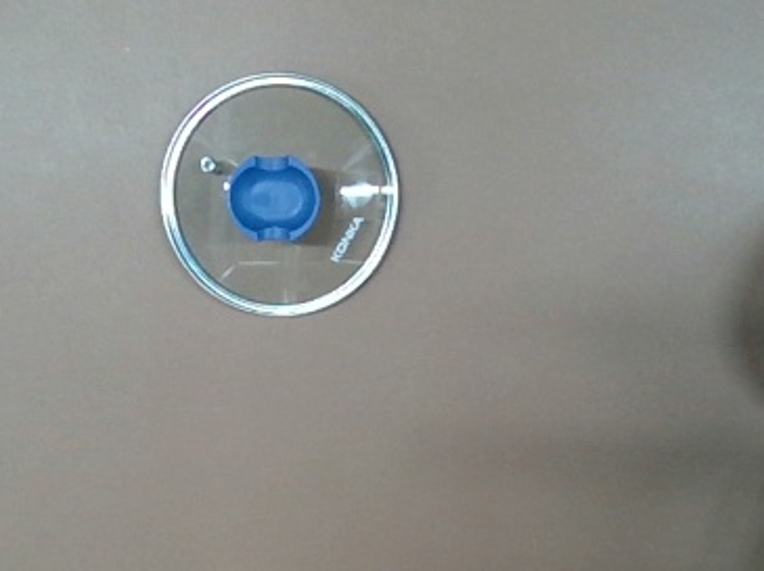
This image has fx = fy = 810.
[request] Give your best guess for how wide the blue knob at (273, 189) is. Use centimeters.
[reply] Roughly 6.0 cm.
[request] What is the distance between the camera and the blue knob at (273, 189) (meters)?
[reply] That's 0.538 m.
